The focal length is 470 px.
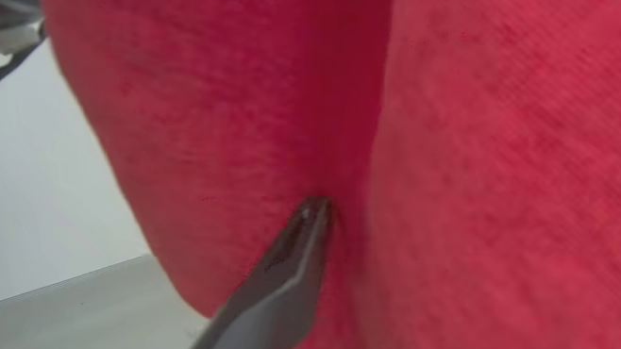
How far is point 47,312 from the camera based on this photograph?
75.3 cm

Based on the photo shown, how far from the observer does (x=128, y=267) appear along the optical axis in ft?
2.691

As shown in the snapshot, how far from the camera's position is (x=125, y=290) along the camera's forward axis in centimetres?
78.6

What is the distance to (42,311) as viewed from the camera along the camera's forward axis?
0.751m

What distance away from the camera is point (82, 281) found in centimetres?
79.9
